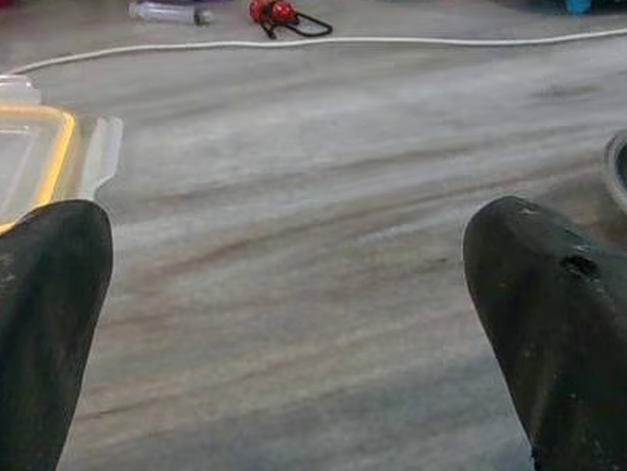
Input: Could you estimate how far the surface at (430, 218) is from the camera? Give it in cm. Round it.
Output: Approximately 25cm
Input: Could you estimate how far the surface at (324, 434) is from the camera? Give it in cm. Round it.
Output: Approximately 17cm
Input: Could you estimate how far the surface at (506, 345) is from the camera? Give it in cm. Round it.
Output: Approximately 9cm
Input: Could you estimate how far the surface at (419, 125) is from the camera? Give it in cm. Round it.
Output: Approximately 32cm
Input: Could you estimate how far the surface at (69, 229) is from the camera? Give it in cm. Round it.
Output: Approximately 8cm
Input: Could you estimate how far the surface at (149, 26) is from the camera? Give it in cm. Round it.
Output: Approximately 46cm
